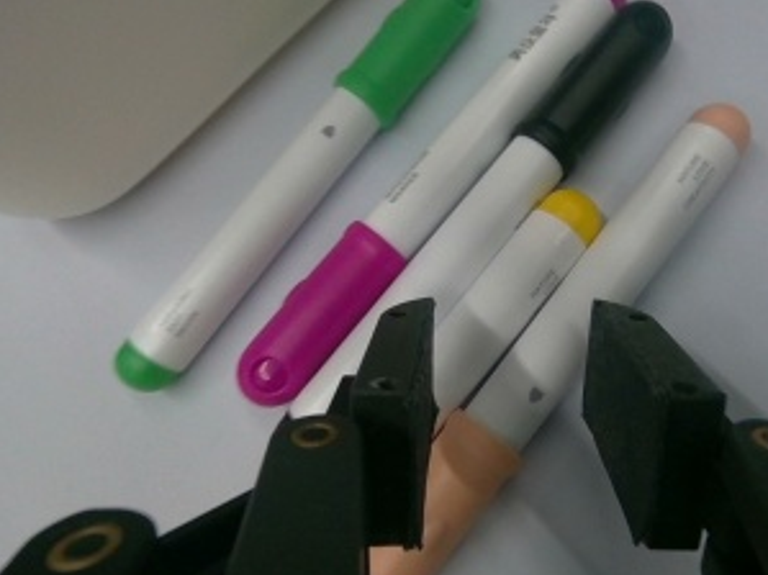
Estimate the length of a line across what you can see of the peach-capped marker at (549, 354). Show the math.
Real size ≈ 1.4 cm
Endpoints: (521, 334), (577, 374)
Size in the image = √((577 - 521)² + (374 - 334)²) = 69 px
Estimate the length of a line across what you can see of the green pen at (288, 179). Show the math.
Real size ≈ 1.4 cm
Endpoints: (272, 166), (316, 202)
Size in the image = √((316 - 272)² + (202 - 166)²) = 57 px
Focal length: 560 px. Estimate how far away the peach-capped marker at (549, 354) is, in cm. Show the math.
Distance from the camera = focal length · real size / size in the image = 560 · 1.4 / 69 = 11.4 cm
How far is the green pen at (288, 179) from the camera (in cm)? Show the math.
Distance from the camera = focal length · real size / size in the image = 560 · 1.4 / 57 = 13.8 cm
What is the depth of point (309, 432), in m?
0.07
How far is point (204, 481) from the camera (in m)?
0.14
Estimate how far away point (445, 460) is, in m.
0.11
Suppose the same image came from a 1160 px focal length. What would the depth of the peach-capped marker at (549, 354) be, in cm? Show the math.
Distance from the camera = focal length · real size / size in the image = 1160 · 1.4 / 69 = 23.5 cm
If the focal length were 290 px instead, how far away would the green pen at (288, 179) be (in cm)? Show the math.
Distance from the camera = focal length · real size / size in the image = 290 · 1.4 / 57 = 7.1 cm
